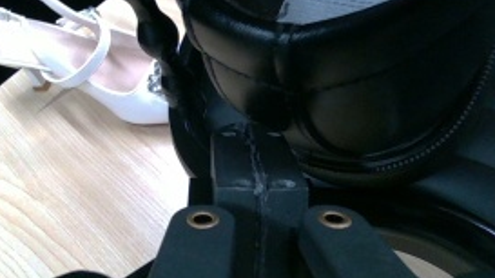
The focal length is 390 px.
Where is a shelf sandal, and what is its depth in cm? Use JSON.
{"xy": [77, 53], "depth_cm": 32.9}
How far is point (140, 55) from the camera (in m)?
0.338
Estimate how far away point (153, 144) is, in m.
0.313
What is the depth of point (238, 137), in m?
0.107
